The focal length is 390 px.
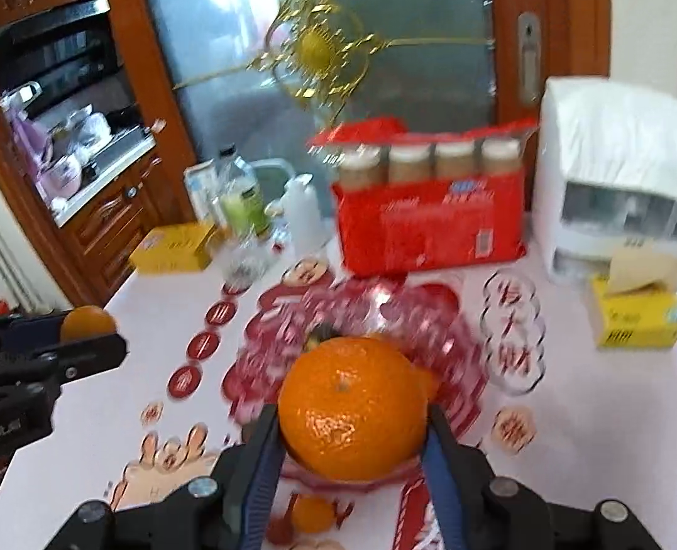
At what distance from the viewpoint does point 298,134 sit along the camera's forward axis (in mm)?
703

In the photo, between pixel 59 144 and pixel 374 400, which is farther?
pixel 59 144

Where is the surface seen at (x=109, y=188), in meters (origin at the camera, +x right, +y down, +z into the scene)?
(-0.999, -0.402, 1.443)

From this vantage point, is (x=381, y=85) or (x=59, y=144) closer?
(x=381, y=85)

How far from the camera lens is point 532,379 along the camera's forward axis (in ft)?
1.348

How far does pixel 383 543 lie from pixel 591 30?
28.65 inches

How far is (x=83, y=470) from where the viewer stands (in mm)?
406

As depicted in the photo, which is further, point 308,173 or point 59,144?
point 59,144

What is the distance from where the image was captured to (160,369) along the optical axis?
0.532m

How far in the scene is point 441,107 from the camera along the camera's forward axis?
0.598 metres

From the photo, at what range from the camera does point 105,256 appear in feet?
4.690

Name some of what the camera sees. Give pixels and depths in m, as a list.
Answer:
- mandarin [351,424]: 0.095 m

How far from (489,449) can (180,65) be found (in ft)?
2.697

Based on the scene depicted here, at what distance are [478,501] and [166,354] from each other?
57.7 cm

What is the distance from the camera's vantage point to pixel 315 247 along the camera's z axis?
0.687 metres

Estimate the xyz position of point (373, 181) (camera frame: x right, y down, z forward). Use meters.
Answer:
(0.047, -0.128, 0.511)

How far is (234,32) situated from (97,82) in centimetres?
187.2

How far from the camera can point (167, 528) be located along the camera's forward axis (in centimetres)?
5.8
